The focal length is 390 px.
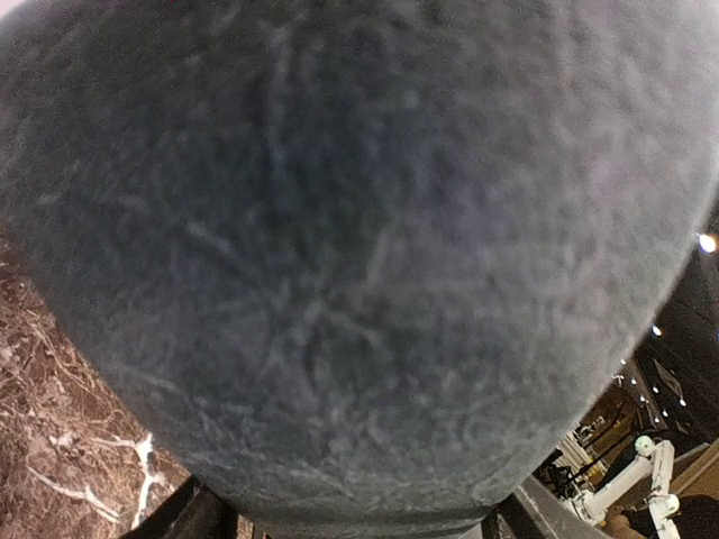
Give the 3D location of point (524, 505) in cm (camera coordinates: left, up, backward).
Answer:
(-3.6, -4.9, -6.4)

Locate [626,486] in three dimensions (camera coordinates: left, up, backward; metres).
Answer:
(-0.643, -0.501, -0.637)

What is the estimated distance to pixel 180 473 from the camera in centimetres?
25.9

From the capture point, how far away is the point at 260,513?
0.07m

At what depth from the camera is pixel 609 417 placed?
106.28 inches

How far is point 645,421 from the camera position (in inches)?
96.75

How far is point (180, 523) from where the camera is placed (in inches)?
2.39

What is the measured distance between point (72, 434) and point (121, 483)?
5.0 cm

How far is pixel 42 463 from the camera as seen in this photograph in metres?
0.17

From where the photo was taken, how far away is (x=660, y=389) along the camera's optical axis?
2.31 meters

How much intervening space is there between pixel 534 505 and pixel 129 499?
265 millimetres

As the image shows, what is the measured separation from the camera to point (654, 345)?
247.4cm

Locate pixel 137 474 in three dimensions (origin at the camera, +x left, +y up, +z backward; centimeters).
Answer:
(15.7, -15.1, -22.9)

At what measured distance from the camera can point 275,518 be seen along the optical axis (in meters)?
0.07
